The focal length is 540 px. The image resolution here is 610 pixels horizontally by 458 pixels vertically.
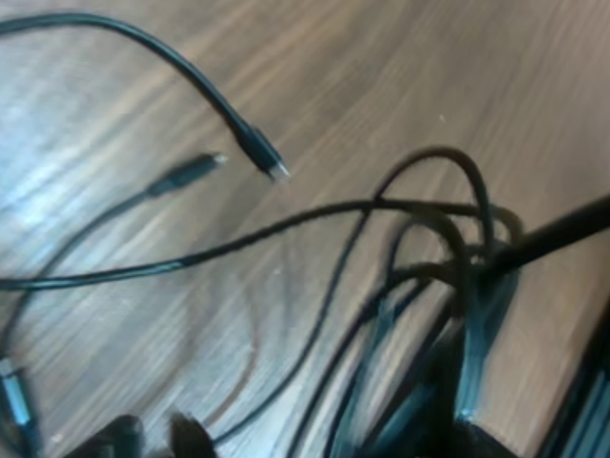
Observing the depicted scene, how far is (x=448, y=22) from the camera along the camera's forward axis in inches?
14.39

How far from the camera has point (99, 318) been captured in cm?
24.1

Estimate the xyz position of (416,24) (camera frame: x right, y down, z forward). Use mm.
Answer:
(71, -130, 351)

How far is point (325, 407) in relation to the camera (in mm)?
299

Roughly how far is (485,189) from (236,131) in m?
0.19

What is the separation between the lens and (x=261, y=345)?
0.28 metres

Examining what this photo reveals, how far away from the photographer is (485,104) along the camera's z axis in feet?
1.25

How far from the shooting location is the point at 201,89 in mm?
274

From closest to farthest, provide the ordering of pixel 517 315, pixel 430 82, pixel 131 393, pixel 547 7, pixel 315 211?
pixel 131 393
pixel 315 211
pixel 430 82
pixel 517 315
pixel 547 7

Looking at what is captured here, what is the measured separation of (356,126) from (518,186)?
14.6 cm

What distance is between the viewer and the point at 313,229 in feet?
0.99

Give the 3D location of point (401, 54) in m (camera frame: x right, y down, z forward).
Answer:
(0.060, -0.108, 0.343)

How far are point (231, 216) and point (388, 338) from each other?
12.3cm

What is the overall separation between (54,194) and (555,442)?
368mm

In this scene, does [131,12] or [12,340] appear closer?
[12,340]

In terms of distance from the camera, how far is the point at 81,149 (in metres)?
0.24

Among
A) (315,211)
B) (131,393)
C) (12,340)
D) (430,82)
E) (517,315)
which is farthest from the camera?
(517,315)

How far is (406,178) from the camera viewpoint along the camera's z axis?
0.34 meters

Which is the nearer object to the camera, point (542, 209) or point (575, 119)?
point (542, 209)

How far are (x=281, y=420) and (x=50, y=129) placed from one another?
0.18 m

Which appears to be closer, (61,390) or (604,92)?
(61,390)

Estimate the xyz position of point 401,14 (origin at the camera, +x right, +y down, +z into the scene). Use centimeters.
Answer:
(6.1, -13.4, 34.5)

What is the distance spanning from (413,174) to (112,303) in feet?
0.64
